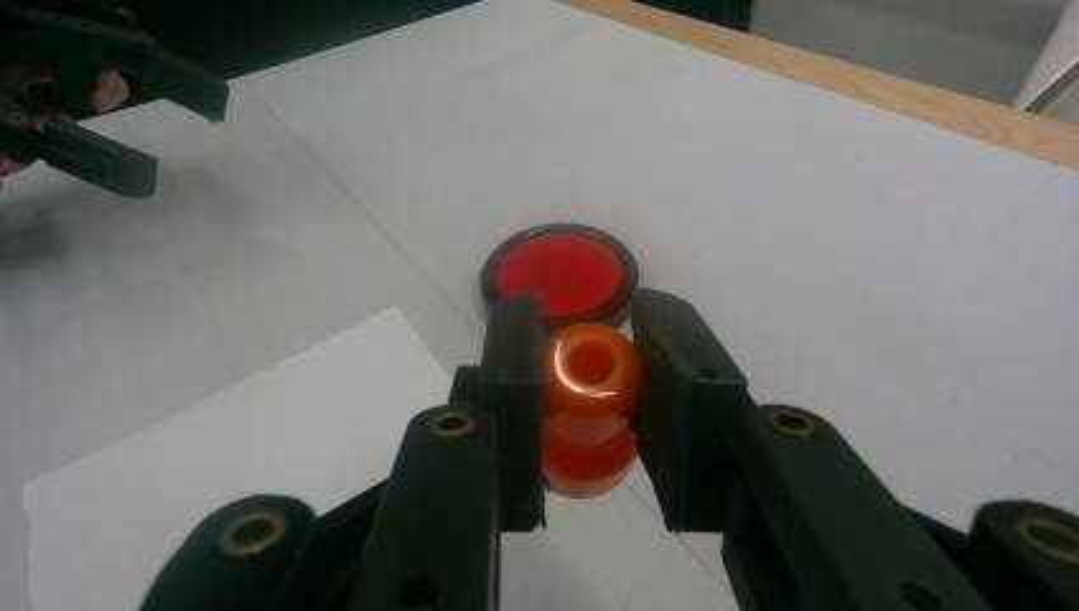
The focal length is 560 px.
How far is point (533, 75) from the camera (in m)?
0.42
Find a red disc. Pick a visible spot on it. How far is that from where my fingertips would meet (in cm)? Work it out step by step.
Where the fingertips would meet: at (582, 337), depth ≈ 11.2 cm
Red disc: at (561, 273), depth ≈ 24.3 cm
Ahead = object depth - fingertip depth = 24.3 - 11.2 = 13.1 cm
Right of the fingertips ≈ 0.1 cm
Down from the fingertips ≈ -2.0 cm
Straight-line distance = √(ahead² + right² + down²) = √(13.1² + 0.1² + (-2.0)²) = 13.3 cm
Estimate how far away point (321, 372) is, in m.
0.23
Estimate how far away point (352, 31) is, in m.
0.56
